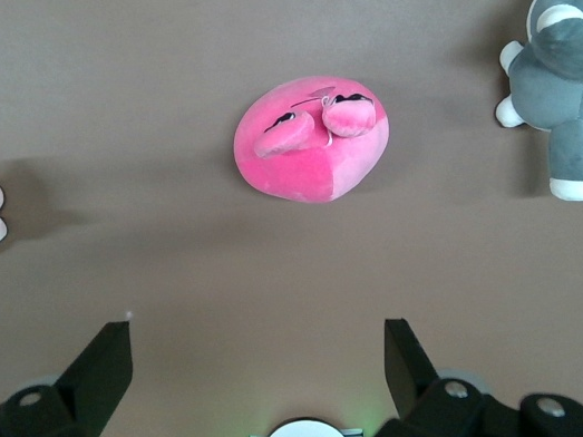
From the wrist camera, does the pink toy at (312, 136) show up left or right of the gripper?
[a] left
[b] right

b

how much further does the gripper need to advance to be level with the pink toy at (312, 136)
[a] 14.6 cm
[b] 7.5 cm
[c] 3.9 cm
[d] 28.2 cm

d

